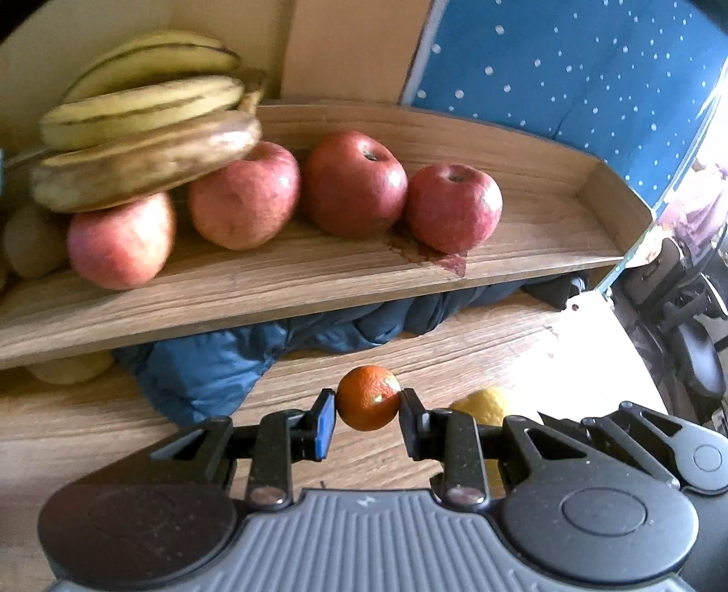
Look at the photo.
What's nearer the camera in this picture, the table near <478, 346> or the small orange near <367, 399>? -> small orange
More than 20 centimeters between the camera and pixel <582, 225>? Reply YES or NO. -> YES.
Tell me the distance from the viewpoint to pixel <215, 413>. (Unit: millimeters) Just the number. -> 190
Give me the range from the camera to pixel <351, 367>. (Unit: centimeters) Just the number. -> 24.3
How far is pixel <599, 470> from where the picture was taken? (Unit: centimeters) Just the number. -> 5.8
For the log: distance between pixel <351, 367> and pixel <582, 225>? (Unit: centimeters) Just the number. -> 31.0
